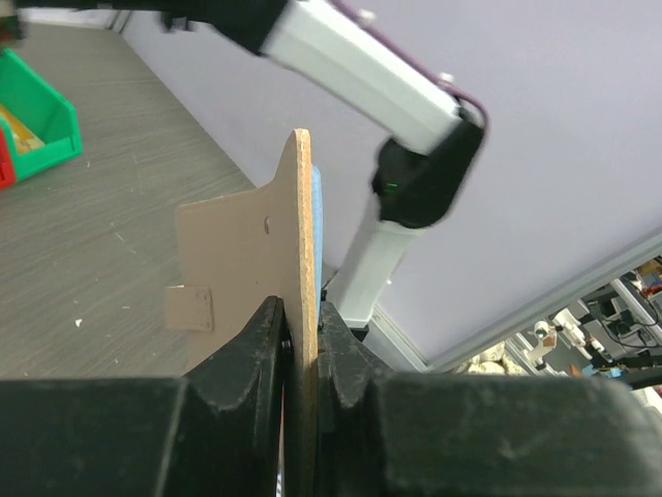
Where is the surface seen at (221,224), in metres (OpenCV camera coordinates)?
(-0.045, -0.010, 0.183)

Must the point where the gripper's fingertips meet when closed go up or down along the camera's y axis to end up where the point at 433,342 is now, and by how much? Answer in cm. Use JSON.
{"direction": "down", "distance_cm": 18.1}

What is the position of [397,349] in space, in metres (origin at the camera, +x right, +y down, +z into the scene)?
(0.138, 0.211, 0.945)

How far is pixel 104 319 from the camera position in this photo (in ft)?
1.72

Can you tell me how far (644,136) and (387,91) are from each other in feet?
1.87

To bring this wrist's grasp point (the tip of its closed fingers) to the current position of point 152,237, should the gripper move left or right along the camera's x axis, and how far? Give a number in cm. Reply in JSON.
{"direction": "left", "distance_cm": 25.7}

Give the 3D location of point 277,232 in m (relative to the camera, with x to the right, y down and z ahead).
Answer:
(-0.017, -0.005, 0.140)

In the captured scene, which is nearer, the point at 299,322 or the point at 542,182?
the point at 299,322

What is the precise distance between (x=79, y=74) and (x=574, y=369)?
4.862 ft

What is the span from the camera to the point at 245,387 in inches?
2.86

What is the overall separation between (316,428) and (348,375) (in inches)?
1.29

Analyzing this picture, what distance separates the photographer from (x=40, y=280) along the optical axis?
1.626 ft

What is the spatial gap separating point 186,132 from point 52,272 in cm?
46.4

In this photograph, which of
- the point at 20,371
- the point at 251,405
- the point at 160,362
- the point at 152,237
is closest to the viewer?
the point at 251,405

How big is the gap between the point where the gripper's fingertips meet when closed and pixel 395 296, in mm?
828

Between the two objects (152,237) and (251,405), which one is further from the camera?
(152,237)

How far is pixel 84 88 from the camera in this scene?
0.75 meters

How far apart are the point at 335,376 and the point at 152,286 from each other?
1.905 feet

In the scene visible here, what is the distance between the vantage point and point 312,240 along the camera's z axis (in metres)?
0.12

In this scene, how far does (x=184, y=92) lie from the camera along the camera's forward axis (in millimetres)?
947

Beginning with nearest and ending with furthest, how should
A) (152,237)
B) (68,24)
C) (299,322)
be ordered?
(299,322) < (152,237) < (68,24)

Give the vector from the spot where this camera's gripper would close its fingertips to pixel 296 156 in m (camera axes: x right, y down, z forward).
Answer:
(0.002, -0.044, -0.025)

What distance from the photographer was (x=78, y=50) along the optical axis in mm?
799

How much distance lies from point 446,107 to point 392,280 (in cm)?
58.3

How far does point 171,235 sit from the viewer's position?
2.249ft

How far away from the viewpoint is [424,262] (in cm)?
91.3
